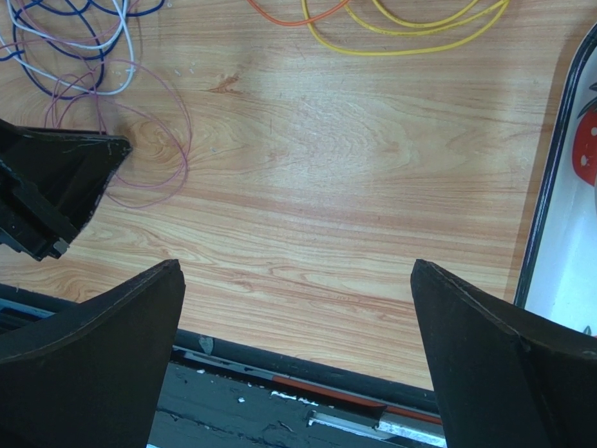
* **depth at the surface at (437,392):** 122 millimeters
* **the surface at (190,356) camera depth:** 394 millimeters
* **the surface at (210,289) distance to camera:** 331 millimeters
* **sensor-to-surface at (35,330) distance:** 85 millimeters
